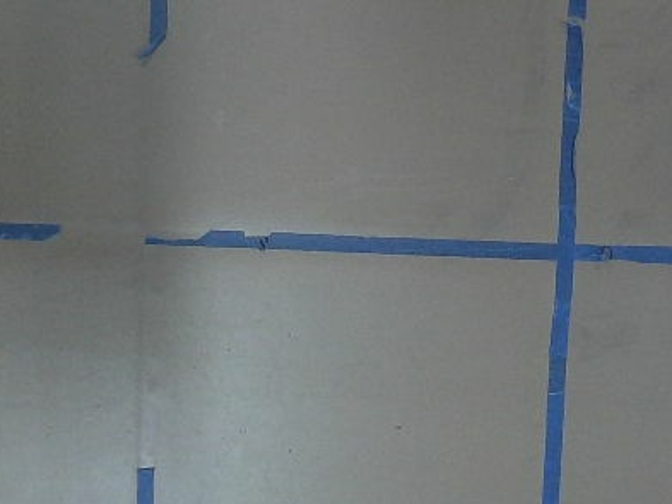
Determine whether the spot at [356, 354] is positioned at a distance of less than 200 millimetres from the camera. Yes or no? No.
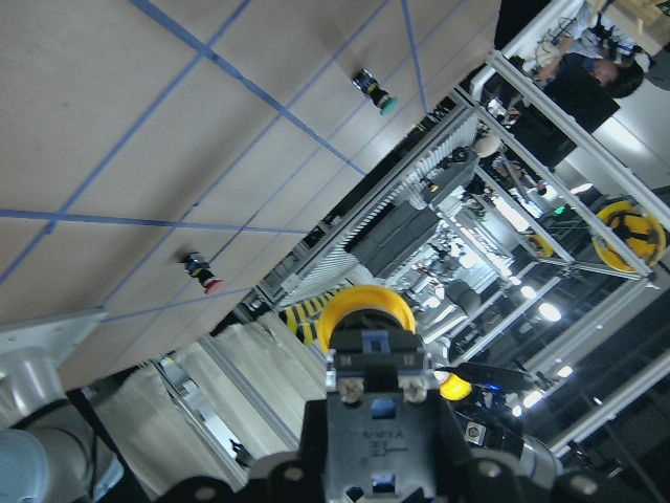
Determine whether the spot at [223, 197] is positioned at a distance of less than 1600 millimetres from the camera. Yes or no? Yes.
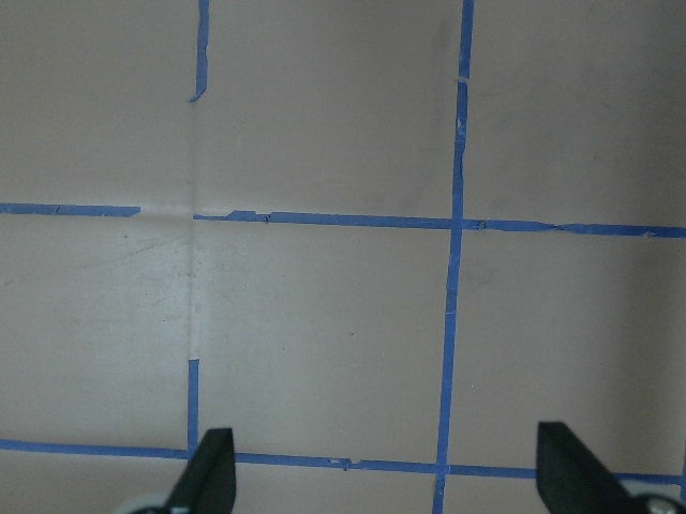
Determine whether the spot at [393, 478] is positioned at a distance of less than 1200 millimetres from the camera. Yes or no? Yes.
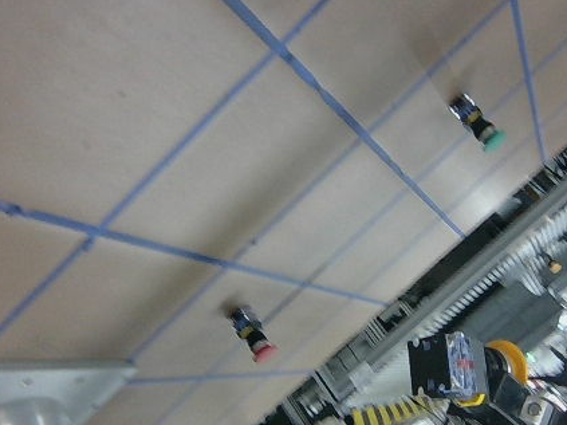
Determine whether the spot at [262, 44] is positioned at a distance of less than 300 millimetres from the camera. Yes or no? No.
